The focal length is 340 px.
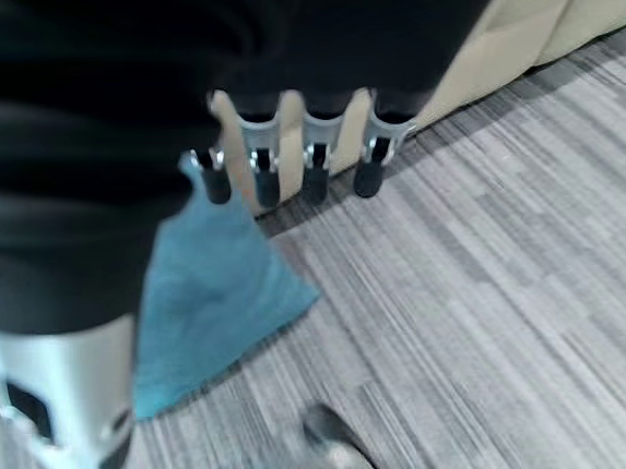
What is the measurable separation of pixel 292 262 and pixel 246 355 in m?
0.187

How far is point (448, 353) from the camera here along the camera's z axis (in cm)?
54.8

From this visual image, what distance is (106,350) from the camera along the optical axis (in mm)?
60

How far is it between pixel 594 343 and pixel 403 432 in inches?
12.90

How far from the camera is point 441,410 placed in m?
0.508

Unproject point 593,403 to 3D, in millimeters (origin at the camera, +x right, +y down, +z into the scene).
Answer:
(405, 244, 502)

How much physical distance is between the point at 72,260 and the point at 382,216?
657 millimetres

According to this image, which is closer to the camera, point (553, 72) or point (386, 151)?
point (386, 151)

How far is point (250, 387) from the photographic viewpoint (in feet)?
1.749

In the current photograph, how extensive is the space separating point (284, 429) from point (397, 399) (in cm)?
17.7

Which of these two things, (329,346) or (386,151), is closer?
(386,151)

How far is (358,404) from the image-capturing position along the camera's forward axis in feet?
1.689

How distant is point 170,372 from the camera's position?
468 millimetres

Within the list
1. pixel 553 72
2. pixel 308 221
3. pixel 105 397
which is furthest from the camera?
pixel 553 72

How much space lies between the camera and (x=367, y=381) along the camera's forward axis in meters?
0.531

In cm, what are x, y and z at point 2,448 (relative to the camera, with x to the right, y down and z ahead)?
(-52.8, 36.5, 53.2)

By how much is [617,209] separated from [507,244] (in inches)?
8.50

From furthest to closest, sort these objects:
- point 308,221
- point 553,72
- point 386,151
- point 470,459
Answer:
point 553,72 → point 308,221 → point 470,459 → point 386,151

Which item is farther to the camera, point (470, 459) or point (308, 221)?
point (308, 221)

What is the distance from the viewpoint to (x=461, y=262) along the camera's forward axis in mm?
625

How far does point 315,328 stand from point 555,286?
0.405 meters

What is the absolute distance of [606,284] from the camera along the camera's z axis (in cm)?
58.8

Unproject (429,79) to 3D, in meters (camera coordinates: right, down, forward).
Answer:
(0.027, -0.036, 0.085)
